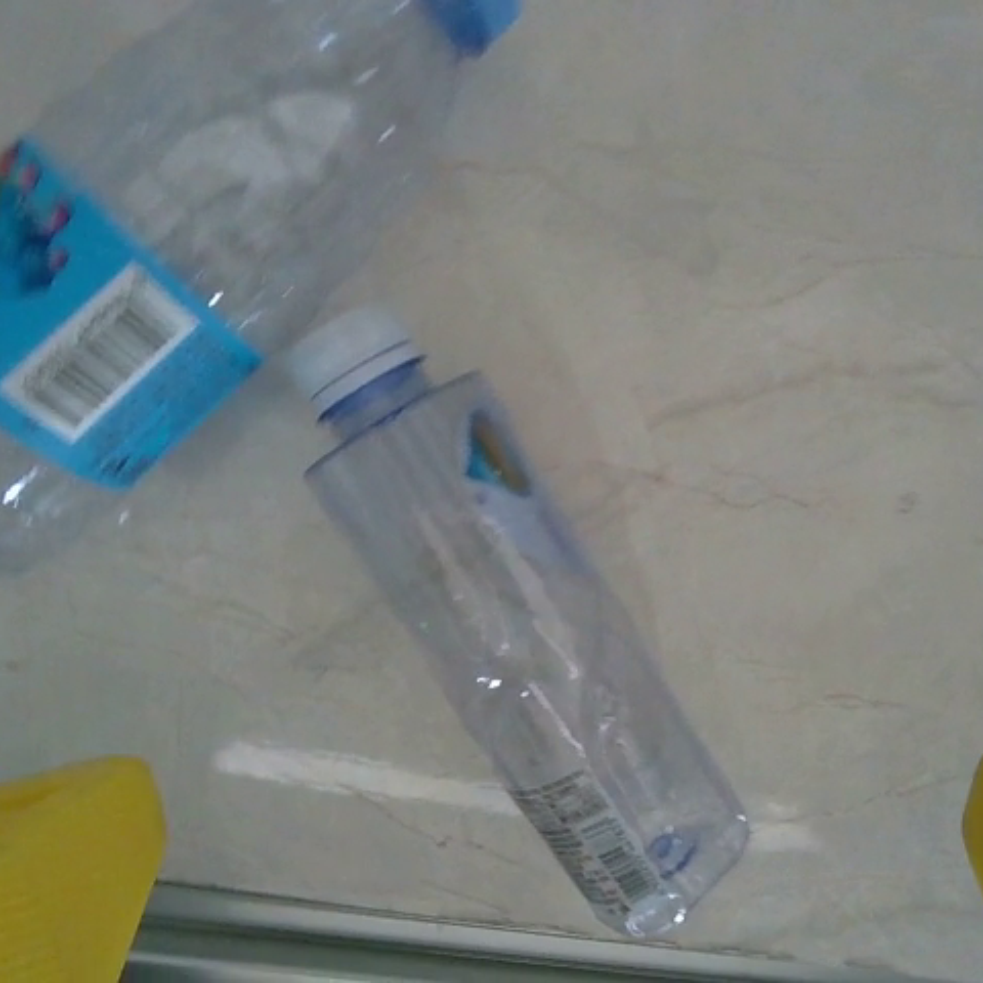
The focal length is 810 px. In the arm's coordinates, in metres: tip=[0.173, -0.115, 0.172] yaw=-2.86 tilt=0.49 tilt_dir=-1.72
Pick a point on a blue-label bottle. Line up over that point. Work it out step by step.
Blue-label bottle: pixel (103, 308)
Going straight down, the gripper lands at: (462, 628)
Error right in the image ≈ -0.075 m
Error up in the image ≈ 0.074 m
Image right, in the arm's axes = (cos(yaw), sin(yaw)) = (cos(-2.86), sin(-2.86)) = (-0.961, -0.278)
Image up, in the arm's axes = (-sin(yaw), cos(yaw)) = (0.278, -0.961)
Move = error right × image right + error up × image up = -0.075 × (-0.961, -0.278) + 0.074 × (0.278, -0.961) = (0.093, -0.050) m
Goal = tip + move = (0.173, -0.115) + (0.093, -0.050) = (0.266, -0.165) m
Length of the move = √(0.093² + (-0.050)²) = 0.106 m
Lined up already (within 0.02 m)? 0.106 ≥ 0.02, so no
